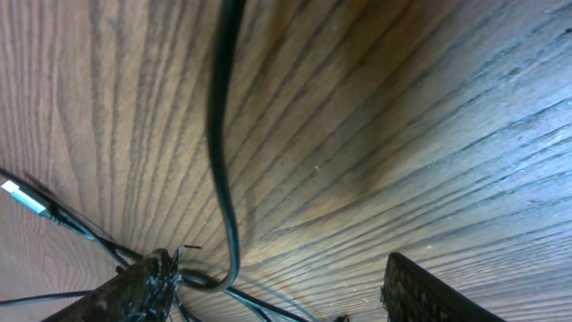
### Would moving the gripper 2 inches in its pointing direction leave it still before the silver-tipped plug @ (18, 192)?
Yes

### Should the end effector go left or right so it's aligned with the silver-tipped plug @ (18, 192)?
Left

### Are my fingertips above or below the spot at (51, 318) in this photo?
Above

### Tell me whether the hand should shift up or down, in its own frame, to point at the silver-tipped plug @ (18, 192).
Down

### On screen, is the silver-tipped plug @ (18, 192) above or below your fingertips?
Above

